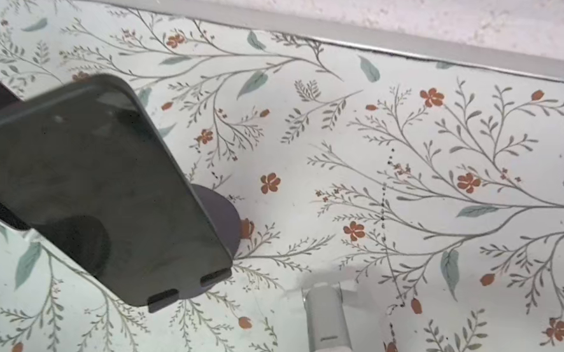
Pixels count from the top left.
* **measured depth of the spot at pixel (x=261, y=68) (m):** 0.385
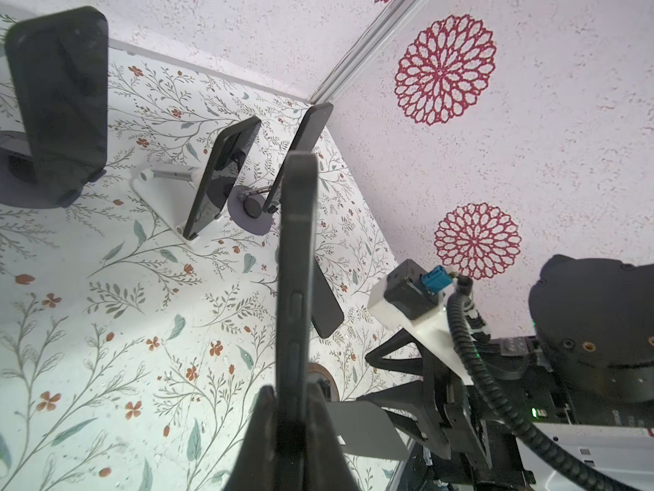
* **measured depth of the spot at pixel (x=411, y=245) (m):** 0.776
